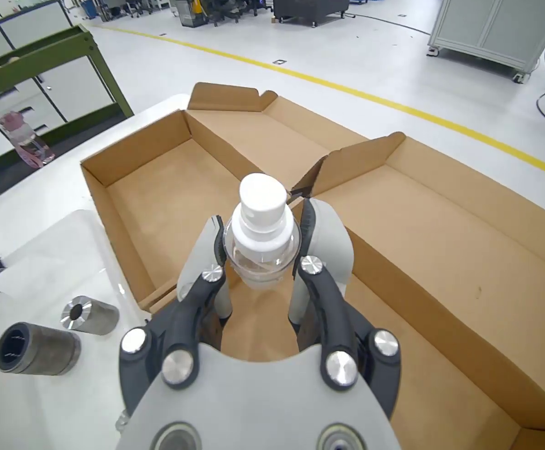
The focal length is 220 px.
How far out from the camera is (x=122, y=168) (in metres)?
0.406

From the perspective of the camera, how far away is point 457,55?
188.6 cm

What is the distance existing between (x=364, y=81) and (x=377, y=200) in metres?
1.979

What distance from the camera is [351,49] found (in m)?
2.126

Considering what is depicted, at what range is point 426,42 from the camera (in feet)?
6.861

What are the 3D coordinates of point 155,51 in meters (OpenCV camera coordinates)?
(-1.595, -2.348, 2.720)

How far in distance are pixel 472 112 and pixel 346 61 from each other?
3.910 feet

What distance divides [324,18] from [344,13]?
0.320m

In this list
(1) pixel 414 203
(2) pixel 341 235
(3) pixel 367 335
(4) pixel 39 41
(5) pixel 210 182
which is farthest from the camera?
(4) pixel 39 41

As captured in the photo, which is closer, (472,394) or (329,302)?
(329,302)

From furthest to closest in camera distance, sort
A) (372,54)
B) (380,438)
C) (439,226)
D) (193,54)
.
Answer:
(193,54) > (372,54) > (439,226) > (380,438)

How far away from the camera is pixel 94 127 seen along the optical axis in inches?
35.87

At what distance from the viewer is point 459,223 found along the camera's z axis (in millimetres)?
284

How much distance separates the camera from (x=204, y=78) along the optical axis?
2052mm

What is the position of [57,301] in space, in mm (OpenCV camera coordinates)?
(-312, 111, 296)

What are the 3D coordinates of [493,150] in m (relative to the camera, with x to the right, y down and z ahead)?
(1.312, -0.437, 1.202)

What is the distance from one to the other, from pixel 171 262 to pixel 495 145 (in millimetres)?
1838

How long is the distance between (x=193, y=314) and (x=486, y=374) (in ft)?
0.891

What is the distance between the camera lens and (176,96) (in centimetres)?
57.9

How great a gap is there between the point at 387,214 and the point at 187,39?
12.999ft

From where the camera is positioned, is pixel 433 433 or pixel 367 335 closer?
pixel 367 335

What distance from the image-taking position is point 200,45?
8.742ft

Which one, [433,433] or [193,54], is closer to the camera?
[433,433]
